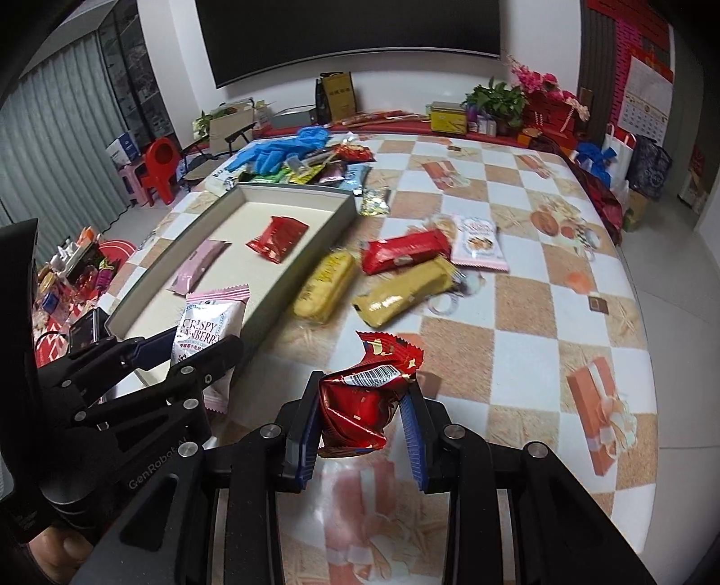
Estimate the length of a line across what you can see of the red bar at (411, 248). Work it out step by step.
Physical size ≈ 8.8 cm
Endpoints: (361, 260), (448, 240)
Apparent size = √((448 − 361)² + (260 − 240)²) = 89 px
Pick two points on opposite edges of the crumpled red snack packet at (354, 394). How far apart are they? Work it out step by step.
Physical size ≈ 3.0 cm
Endpoints: (323, 379), (395, 413)
Apparent size = √((395 − 323)² + (413 − 379)²) = 80 px
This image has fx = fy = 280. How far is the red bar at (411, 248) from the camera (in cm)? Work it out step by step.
Depth = focal length × physical size / apparent size = 280 × 8.8 / 89 = 27.7 cm
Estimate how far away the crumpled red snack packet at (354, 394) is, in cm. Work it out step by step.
Depth = focal length × physical size / apparent size = 280 × 3.0 / 80 = 10.5 cm
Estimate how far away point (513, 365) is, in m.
0.19
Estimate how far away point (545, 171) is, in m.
0.36
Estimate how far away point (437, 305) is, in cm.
23.4
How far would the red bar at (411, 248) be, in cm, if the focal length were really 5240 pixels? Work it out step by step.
Depth = focal length × physical size / apparent size = 5240 × 8.8 / 89 = 518.1 cm
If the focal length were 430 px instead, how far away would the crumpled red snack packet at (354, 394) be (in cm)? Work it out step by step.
Depth = focal length × physical size / apparent size = 430 × 3.0 / 80 = 16.1 cm
